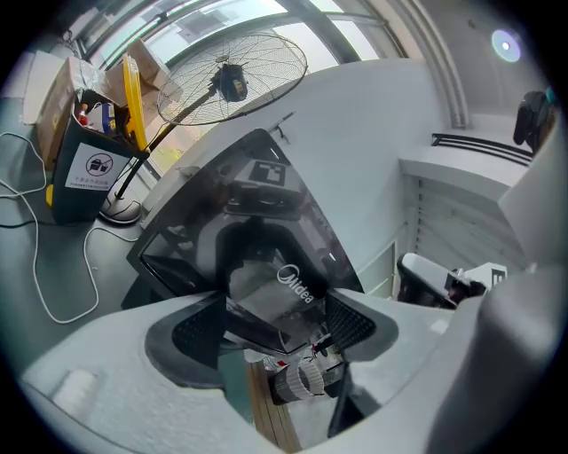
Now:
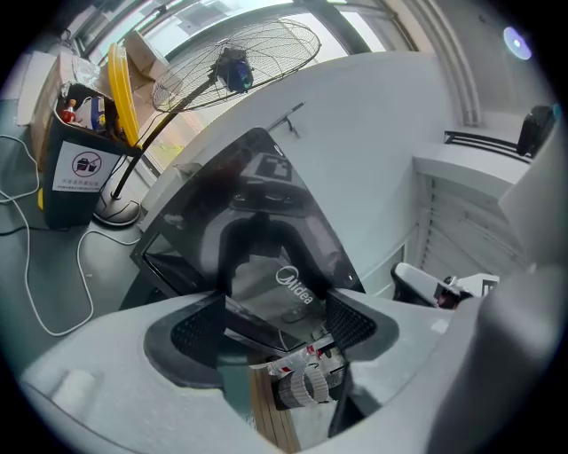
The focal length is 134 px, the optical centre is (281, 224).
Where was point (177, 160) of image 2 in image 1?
[179, 164]
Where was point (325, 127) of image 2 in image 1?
[313, 133]
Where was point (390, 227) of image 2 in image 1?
[378, 225]
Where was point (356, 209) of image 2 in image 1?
[344, 209]
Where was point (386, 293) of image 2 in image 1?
[382, 290]
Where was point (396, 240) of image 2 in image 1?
[386, 239]
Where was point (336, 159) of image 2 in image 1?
[324, 162]
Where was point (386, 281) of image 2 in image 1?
[380, 278]
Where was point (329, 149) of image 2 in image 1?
[318, 153]
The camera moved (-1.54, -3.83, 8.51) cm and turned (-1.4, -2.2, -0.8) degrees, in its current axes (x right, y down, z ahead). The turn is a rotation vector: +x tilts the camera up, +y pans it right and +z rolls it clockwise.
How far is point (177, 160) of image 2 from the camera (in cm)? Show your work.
Match in image 1: (179, 164)
Lens distortion: too large to triangulate
Depth ≈ 69.6 cm
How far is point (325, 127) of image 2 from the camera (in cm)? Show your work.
Match in image 1: (313, 133)
Lens distortion: too large to triangulate
Depth ≈ 83.2 cm
